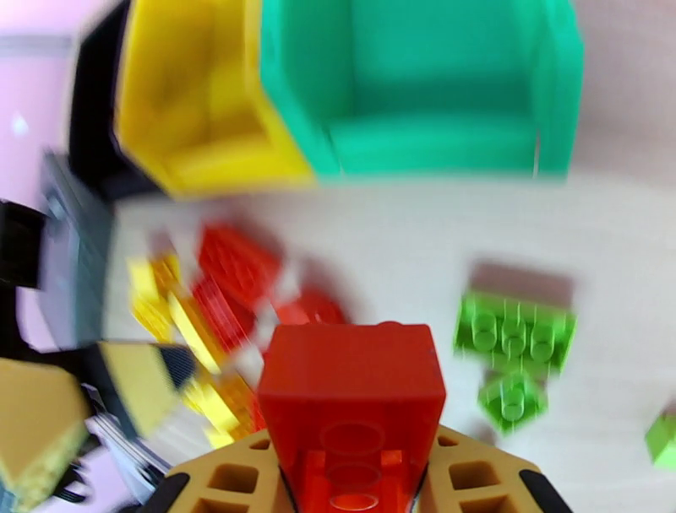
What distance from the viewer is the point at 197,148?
0.753ft

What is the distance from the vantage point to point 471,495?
2.13 inches

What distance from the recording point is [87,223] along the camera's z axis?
0.937 ft

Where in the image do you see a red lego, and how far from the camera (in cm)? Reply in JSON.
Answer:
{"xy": [351, 396], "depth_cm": 5.4}

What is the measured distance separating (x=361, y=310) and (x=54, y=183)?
1.248 ft

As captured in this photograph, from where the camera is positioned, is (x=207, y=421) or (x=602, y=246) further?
(x=207, y=421)

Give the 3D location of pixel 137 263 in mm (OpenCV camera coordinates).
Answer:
(-183, -2, 267)

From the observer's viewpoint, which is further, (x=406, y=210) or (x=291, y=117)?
(x=406, y=210)

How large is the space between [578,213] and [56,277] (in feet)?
2.488

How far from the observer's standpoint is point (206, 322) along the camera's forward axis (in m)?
0.253

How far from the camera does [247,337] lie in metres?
0.243

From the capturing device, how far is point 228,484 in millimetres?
63

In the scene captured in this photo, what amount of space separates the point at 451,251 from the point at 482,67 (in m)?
0.103

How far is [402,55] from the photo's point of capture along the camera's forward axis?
0.558 feet

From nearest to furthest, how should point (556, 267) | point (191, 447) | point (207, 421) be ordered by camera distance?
point (556, 267), point (207, 421), point (191, 447)

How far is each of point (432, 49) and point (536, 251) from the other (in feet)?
0.403

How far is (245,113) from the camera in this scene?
0.221 meters

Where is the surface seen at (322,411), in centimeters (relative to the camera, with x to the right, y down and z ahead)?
(-0.4, 2.4, 5.6)
